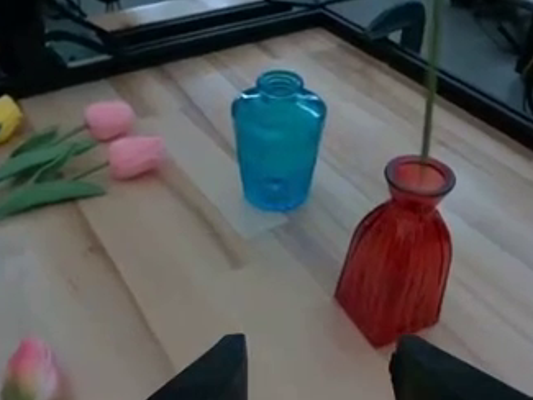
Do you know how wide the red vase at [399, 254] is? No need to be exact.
2 inches
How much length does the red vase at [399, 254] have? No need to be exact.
5 inches
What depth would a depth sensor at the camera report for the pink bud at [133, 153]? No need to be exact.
17 inches
